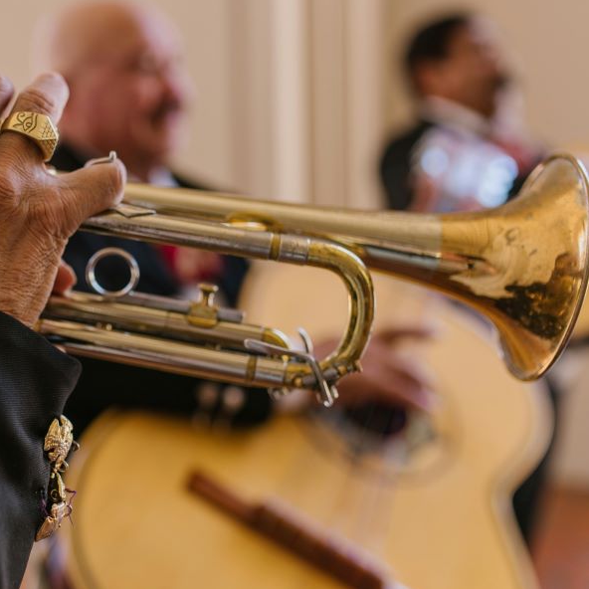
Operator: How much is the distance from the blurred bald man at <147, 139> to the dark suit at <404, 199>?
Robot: 2.0 feet
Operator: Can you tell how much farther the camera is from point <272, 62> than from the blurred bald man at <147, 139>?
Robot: 1.5 feet
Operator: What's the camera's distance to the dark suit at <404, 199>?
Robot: 8.0 feet
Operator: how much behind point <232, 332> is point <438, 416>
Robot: 1.4 feet
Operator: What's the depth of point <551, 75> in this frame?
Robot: 9.7 feet
